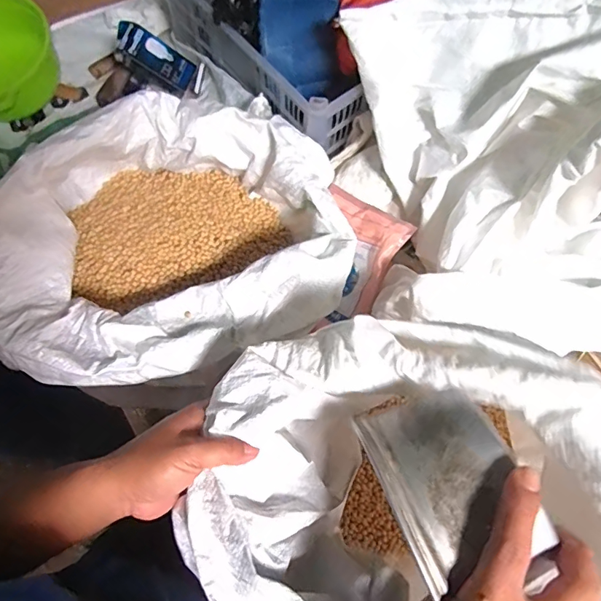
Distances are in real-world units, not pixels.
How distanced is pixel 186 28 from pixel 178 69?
85 mm

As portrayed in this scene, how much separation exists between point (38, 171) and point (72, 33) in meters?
0.591

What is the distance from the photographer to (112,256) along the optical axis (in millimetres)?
531

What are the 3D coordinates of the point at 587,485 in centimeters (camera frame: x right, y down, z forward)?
(19.9, 13.1, 31.6)

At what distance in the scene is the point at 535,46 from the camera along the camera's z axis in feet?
1.776

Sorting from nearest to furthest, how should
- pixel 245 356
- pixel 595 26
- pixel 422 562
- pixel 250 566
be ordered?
1. pixel 422 562
2. pixel 250 566
3. pixel 245 356
4. pixel 595 26

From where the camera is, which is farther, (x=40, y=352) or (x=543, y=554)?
(x=40, y=352)

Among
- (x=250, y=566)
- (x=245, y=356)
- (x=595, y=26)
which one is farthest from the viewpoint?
(x=595, y=26)

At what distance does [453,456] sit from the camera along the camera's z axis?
0.290 m

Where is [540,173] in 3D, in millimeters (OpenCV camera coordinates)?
(274, -144, 543)

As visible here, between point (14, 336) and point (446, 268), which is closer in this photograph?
point (14, 336)

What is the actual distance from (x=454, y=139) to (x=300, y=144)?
0.662 ft

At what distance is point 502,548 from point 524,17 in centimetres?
55.2

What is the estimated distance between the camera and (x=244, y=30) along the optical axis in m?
0.658

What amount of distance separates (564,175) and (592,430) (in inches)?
11.25

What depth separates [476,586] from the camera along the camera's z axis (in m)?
0.249

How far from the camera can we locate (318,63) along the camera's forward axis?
67.1 cm

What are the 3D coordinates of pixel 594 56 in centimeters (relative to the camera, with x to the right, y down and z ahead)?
(29.2, -24.1, 48.4)

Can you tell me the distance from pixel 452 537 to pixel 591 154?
1.255 ft

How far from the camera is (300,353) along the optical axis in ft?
1.270

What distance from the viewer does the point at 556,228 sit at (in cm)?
63.9

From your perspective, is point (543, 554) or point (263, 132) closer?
point (543, 554)

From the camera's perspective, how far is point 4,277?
438mm
